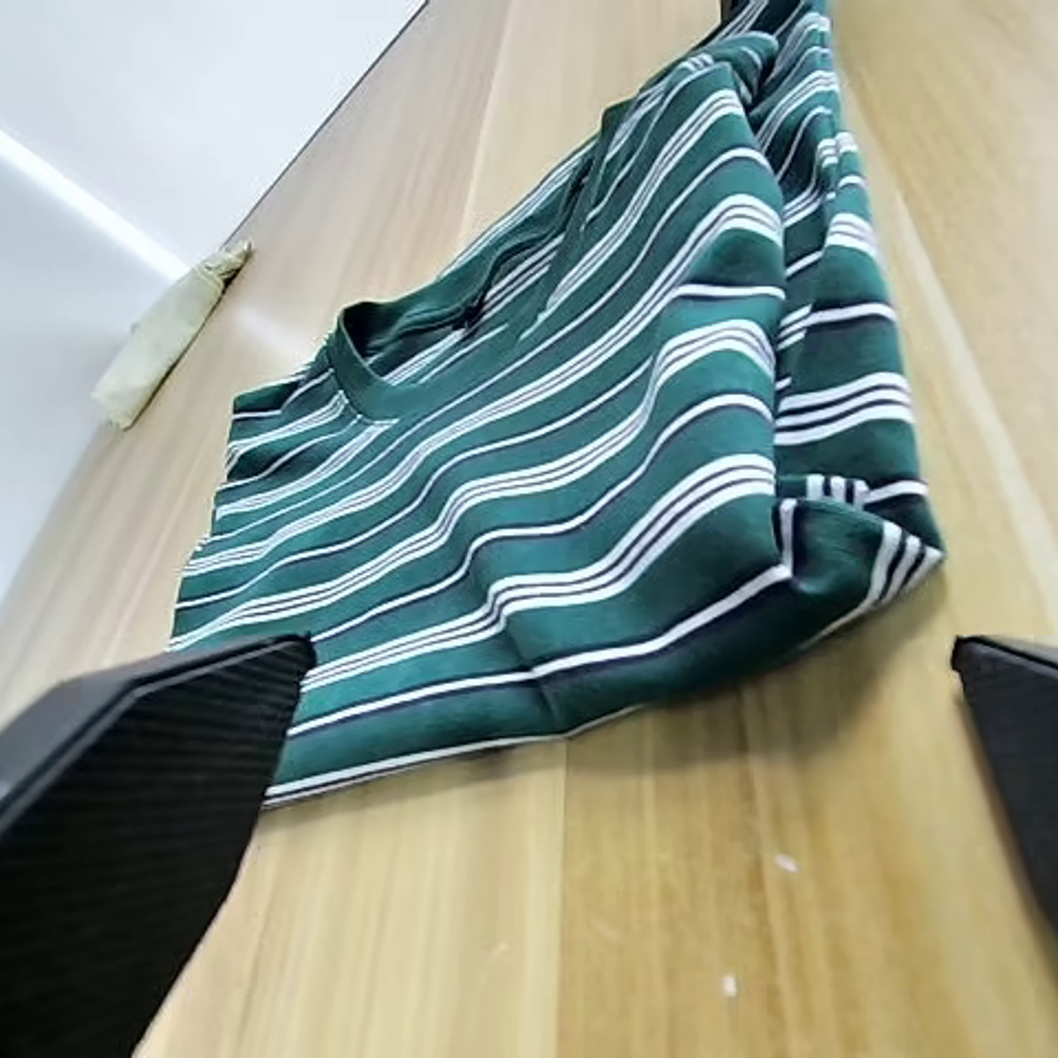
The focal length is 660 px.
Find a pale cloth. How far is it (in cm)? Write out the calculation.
Position in the image: (166, 329)
Endpoints: (107, 413), (223, 250)
Span in pixels = √((223 − 107)² + (413 − 250)²) = 200 px
Actual span ≈ 19.0 cm
Distance = focal length × actual span ÷ span in pixels = 660 × 19.0 ÷ 200 = 62.7 cm
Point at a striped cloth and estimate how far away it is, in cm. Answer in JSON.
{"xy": [563, 486], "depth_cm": 16.1}
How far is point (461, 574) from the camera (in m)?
0.173
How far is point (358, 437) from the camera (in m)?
0.285
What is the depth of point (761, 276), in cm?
14.7
